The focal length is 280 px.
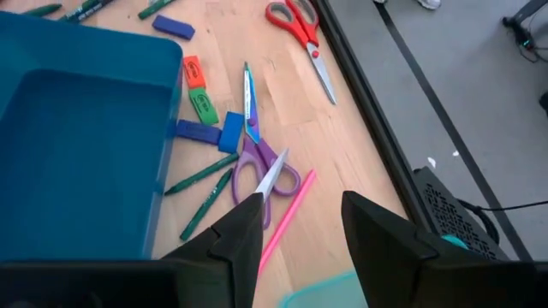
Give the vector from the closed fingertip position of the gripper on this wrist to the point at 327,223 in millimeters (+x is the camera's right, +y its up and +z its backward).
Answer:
(45, -55, -191)

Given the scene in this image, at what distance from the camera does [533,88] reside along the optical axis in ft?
5.980

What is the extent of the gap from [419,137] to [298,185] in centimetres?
138.5

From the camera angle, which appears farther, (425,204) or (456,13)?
(456,13)

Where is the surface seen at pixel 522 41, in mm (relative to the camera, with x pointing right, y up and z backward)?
(1769, 817, -1971)

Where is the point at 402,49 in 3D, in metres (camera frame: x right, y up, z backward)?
(0.786, 0.662, -1.714)

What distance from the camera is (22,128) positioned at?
27.6 centimetres

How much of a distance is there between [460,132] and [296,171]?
1601 millimetres

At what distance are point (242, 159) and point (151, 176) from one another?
0.094 m

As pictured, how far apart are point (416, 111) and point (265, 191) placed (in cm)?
150.7

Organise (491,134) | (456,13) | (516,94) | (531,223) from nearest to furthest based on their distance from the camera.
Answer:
(531,223) < (491,134) < (516,94) < (456,13)

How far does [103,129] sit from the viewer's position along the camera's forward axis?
292 millimetres

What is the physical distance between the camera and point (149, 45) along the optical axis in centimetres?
27.7

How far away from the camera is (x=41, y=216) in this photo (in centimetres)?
24.9

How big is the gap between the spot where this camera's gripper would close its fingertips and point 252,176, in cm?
19.6

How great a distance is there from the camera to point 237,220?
7.8cm

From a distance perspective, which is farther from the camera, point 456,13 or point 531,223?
point 456,13

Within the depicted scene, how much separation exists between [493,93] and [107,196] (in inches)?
85.15

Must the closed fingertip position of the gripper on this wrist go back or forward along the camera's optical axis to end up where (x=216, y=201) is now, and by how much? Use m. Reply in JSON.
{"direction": "forward", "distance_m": 0.176}

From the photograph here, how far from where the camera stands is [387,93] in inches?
60.62

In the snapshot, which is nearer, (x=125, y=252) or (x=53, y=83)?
(x=125, y=252)

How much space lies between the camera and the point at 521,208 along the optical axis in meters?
1.422

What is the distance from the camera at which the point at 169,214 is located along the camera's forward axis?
0.893 ft

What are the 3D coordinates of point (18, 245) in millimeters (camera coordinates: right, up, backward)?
(-222, -77, -238)

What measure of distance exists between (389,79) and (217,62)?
1461 millimetres

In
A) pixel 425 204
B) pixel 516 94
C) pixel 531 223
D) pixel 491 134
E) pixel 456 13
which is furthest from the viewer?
pixel 456 13

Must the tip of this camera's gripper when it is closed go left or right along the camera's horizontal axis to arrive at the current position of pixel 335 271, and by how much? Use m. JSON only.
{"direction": "right", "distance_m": 0.050}
